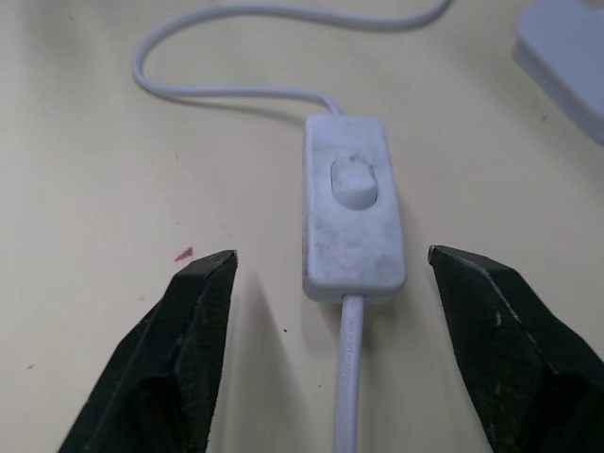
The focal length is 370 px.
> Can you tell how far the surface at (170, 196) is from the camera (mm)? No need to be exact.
Approx. 140 mm
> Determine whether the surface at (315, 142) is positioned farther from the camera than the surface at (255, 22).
No
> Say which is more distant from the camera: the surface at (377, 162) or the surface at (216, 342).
The surface at (377, 162)
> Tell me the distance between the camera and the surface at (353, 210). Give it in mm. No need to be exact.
Approx. 100 mm
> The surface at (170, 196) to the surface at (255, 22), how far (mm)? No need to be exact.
Approx. 115 mm
